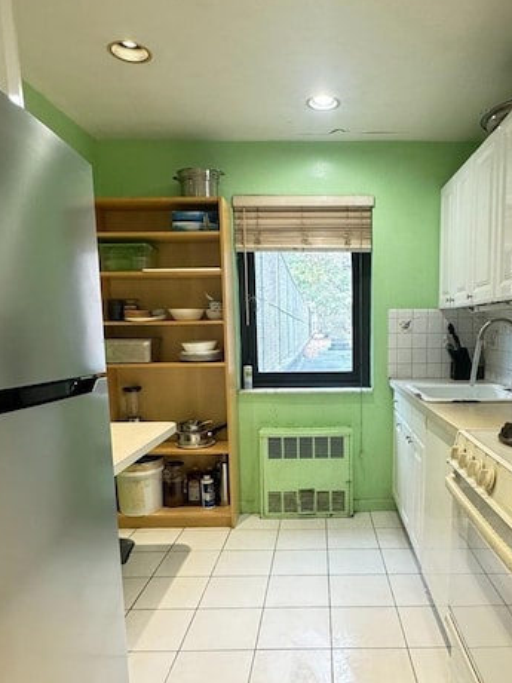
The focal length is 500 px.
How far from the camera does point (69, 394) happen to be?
1186 mm

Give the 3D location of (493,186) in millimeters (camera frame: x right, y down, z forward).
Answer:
(1092, -693, 2250)

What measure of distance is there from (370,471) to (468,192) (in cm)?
185

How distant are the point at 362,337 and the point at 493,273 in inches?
48.9

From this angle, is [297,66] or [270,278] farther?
[270,278]

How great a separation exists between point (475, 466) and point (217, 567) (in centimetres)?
176

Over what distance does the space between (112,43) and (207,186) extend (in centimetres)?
97

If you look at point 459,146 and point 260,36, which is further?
point 459,146

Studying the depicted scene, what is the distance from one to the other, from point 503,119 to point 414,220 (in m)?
1.03

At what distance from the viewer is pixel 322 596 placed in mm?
2246

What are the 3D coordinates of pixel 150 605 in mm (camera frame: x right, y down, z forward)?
(-482, 1252, 2325)

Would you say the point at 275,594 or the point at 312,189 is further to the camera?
the point at 312,189

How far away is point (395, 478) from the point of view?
10.2ft

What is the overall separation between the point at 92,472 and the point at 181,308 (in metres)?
2.25

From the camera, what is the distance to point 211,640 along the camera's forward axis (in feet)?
6.53

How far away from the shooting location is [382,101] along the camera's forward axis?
2694mm

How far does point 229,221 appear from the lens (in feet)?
10.8

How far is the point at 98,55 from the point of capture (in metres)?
2.44

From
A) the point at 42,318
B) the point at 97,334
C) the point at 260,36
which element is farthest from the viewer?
the point at 260,36

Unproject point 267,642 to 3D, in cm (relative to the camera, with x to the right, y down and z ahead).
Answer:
(5, 124, 194)

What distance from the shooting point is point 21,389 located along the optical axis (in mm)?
1010

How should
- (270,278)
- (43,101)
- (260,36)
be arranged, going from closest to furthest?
(260,36), (43,101), (270,278)

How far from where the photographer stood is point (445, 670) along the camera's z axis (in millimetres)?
1657
